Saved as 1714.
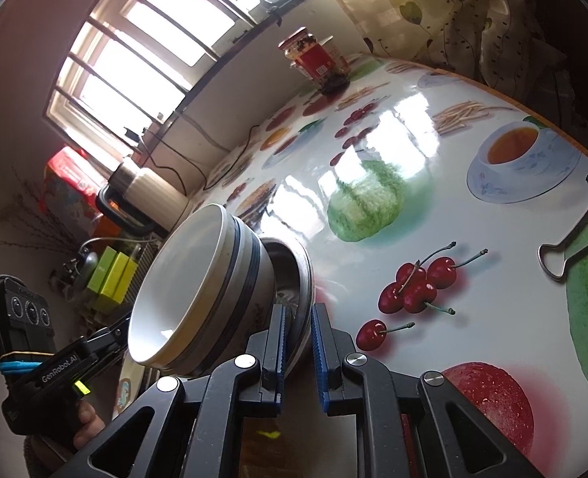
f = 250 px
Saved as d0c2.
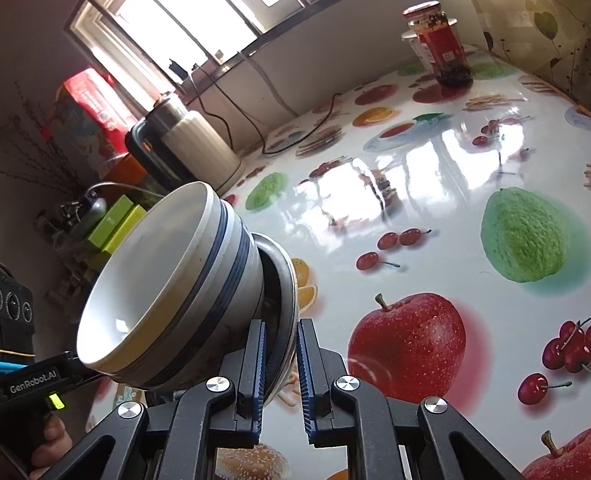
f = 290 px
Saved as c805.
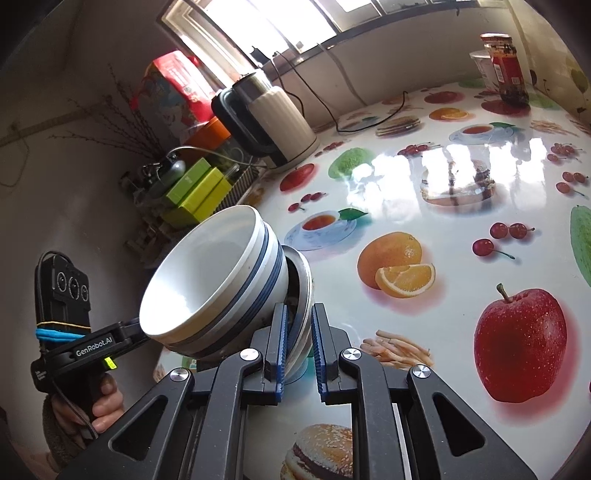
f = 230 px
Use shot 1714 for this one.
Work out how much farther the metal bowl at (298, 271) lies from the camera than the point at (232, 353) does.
4 centimeters
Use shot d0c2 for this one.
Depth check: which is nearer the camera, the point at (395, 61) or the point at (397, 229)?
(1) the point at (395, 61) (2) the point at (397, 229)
2
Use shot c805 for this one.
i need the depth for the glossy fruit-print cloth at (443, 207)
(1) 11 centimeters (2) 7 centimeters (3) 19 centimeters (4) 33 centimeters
3
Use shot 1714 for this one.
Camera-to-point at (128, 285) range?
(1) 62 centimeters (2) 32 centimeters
1
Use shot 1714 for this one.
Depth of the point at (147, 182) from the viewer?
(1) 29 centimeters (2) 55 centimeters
2
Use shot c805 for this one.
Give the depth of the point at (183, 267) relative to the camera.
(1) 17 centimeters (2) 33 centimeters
1
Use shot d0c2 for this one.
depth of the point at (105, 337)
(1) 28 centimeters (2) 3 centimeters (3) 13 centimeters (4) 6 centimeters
3
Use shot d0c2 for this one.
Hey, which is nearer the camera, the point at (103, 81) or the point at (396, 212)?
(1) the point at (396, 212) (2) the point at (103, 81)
1
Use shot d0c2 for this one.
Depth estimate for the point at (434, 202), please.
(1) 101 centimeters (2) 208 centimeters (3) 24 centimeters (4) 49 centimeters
3
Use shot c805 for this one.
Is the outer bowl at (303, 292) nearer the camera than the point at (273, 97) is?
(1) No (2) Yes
2
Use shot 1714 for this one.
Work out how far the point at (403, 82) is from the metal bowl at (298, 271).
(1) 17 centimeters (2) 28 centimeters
2
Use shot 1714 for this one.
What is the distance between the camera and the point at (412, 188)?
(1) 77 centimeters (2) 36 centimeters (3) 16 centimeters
3
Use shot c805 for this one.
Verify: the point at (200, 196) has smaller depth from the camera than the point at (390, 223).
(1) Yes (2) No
2
